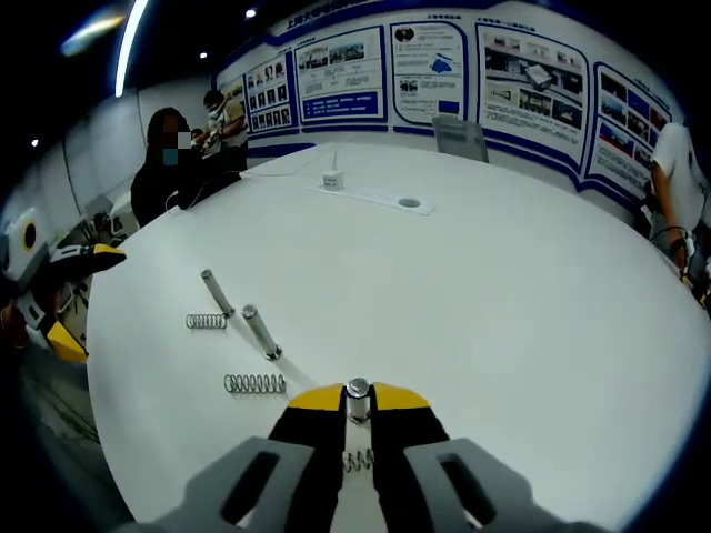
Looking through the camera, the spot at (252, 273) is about 27.4 centimetres away.
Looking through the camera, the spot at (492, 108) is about 128.5 centimetres away.
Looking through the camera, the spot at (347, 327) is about 20.9 centimetres away.
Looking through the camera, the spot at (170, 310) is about 22.6 centimetres away.
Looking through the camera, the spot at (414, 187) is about 48.6 centimetres away.
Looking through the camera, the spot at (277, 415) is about 14.4 centimetres away.
